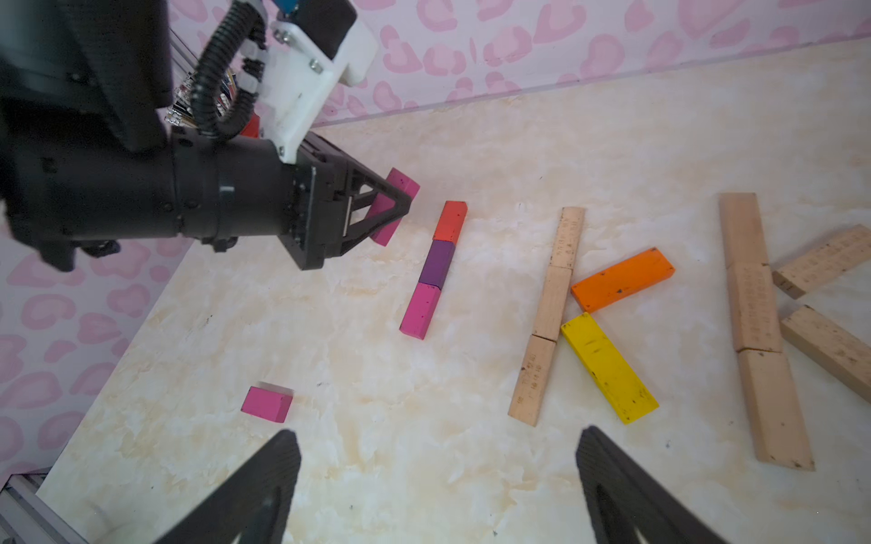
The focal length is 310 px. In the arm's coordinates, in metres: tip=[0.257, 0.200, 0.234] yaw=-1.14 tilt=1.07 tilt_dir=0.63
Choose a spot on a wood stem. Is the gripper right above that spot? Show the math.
Wood stem: at (550, 301)
Going straight down, the gripper lands at: (516, 472)
Offset right in the picture ≈ 0.055 m
Offset up in the picture ≈ 0.140 m
Picture right, in the arm's axes = (cos(yaw), sin(yaw)) = (cos(-1.14), sin(-1.14)) = (0.418, -0.909)
Picture up, in the arm's axes = (-sin(yaw), cos(yaw)) = (0.909, 0.418)
Move = offset right * picture right + offset up * picture up = 0.055 * (0.418, -0.909) + 0.140 * (0.909, 0.418) = (0.150, 0.009) m
New position = tip + move = (0.257, 0.200) + (0.150, 0.009) = (0.407, 0.209) m
Length of the move = sqrt(0.150^2 + 0.009^2) = 0.150 m
Lined up (within 0.02 m)? 0.150 >= 0.02, so no
